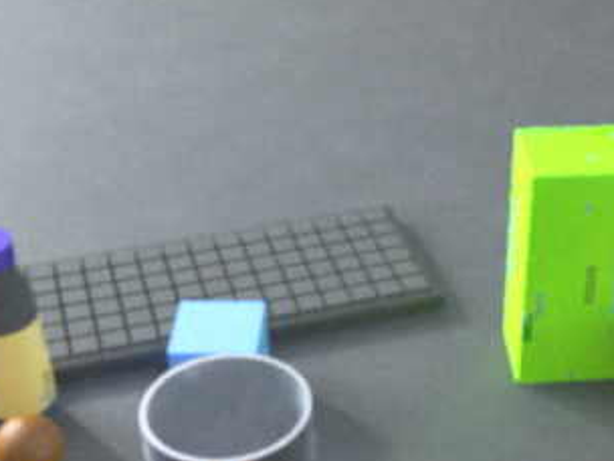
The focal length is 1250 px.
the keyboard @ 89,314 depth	87cm
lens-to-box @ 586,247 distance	76cm
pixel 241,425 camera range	73cm
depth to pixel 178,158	109cm
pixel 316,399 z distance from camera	81cm
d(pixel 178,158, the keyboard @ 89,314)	25cm
